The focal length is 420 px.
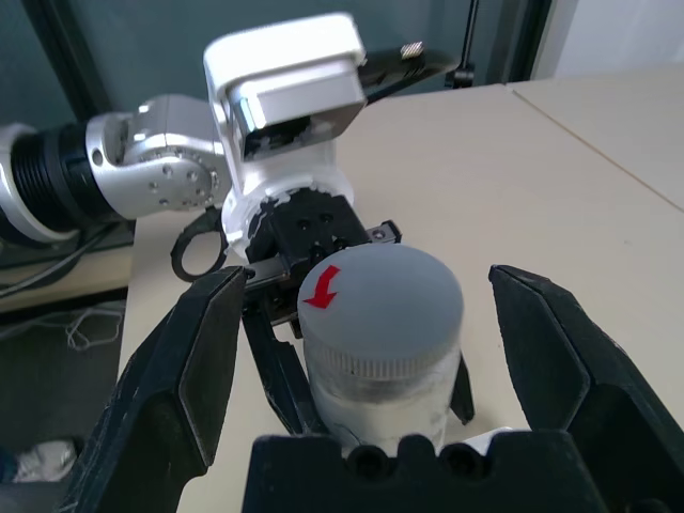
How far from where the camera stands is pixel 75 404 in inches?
43.97

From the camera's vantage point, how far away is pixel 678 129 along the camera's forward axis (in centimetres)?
64.3

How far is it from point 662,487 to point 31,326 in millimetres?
1613

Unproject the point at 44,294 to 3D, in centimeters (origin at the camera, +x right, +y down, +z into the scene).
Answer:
(-89.1, 11.8, 127.9)

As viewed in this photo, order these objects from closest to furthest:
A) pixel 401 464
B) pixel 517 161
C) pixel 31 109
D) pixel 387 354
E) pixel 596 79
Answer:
pixel 401 464 < pixel 387 354 < pixel 517 161 < pixel 596 79 < pixel 31 109

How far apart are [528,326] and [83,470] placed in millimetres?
95

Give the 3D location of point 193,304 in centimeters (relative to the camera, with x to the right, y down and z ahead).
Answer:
(-3.3, 1.1, 10.0)

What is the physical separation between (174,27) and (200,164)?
4.067 feet

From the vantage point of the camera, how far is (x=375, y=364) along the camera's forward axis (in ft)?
0.393

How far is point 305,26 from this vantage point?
5.58 inches

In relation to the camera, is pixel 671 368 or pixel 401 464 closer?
pixel 401 464

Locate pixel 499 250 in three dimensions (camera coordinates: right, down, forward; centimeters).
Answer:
(17.6, -0.6, 44.7)

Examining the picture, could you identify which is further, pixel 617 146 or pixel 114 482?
pixel 617 146

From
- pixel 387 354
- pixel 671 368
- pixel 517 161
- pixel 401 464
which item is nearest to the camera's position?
pixel 401 464

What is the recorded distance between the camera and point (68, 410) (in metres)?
1.104

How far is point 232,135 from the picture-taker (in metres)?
0.170

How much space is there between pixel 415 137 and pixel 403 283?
0.554m

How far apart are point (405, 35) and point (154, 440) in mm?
1536

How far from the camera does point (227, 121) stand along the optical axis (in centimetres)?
16.3

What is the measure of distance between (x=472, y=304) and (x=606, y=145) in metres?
0.404

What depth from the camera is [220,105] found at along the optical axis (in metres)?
0.155

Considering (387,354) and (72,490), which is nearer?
(72,490)

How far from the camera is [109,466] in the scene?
0.215ft
